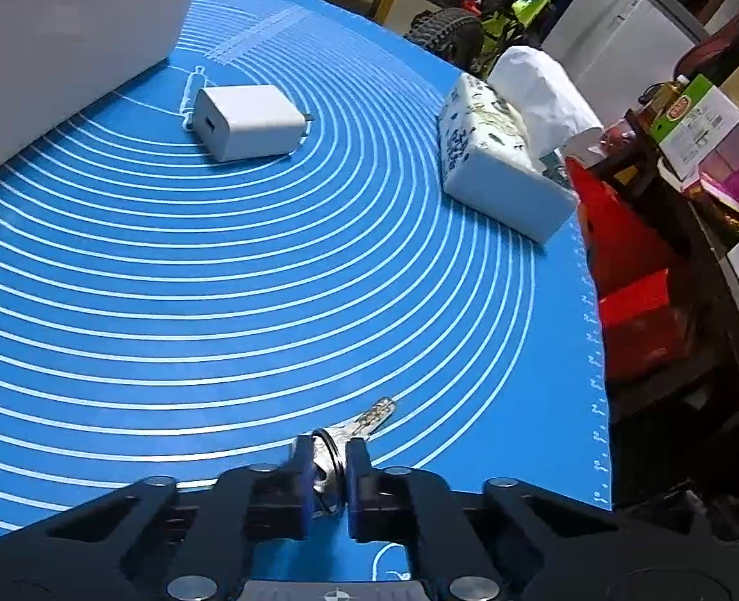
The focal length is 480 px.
Looking at this photo, is the white charger at pixel (247, 122) or the spot at pixel (637, 464) farther from where the picture was taken?
The spot at pixel (637, 464).
Say which is more distant from the camera: the spot at pixel (493, 282) or the blue mat at pixel (211, 306).
The spot at pixel (493, 282).
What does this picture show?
A black gripper holds a small metallic object with a ring over a blue mat with white curved lines, where a charger and a tissue pack also sit, with a cluttered room behind.
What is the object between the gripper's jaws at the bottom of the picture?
It looks like a key with a metal ring.
Tell me the distance between the camera and the spot at pixel (136, 142). No need to be exact.
Approximately 23 cm.
Between the spot at pixel (177, 327) and the spot at pixel (470, 22), which is at greater depth?
The spot at pixel (470, 22).
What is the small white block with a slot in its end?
It is a USB charger.
